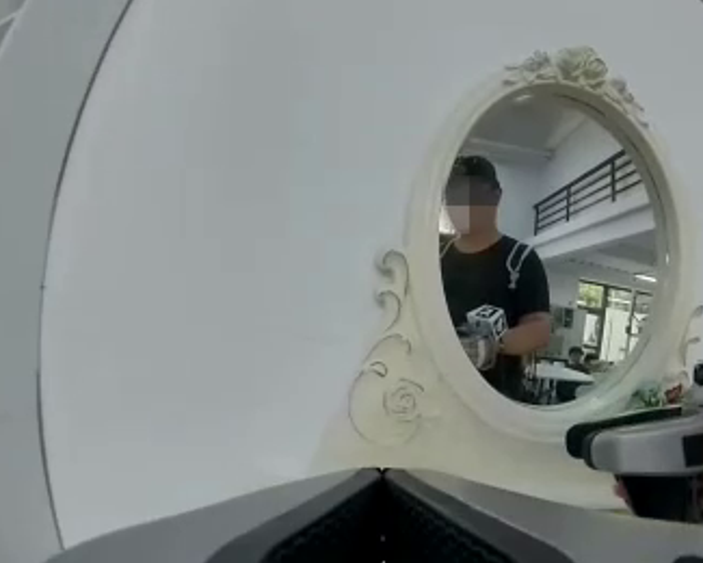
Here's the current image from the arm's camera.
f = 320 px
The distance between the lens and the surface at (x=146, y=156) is 58.8 centimeters.
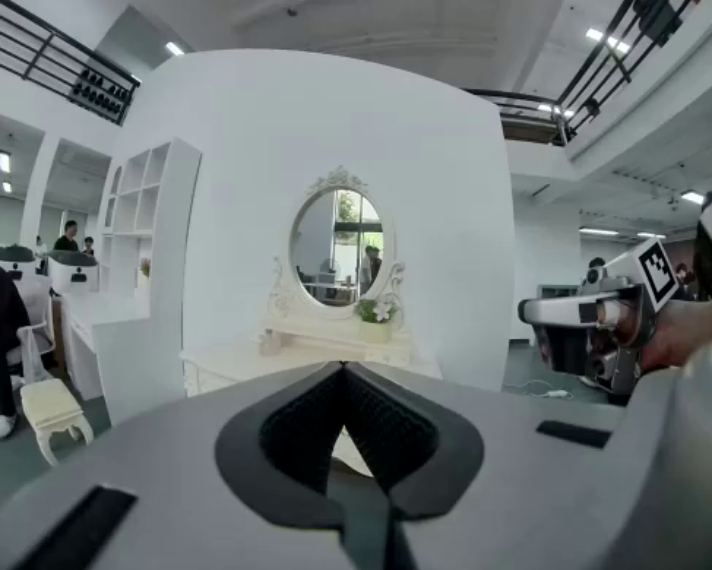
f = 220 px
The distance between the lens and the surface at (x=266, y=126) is 105.8 centimeters.
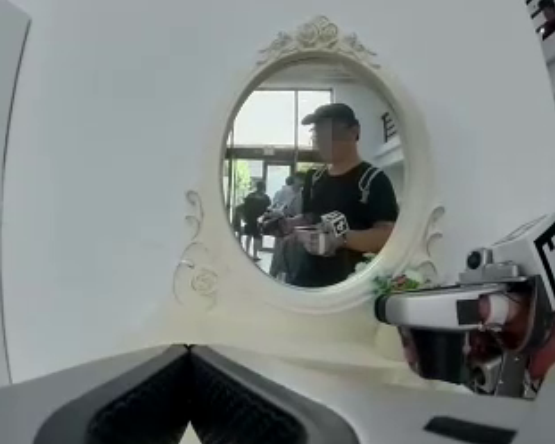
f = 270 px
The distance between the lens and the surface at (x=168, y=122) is 63.0 centimeters.
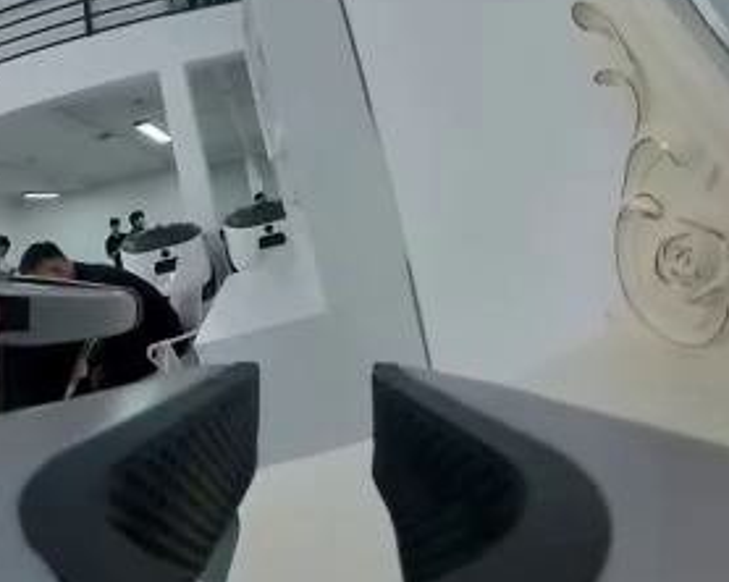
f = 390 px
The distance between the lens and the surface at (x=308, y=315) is 106.9 centimeters.
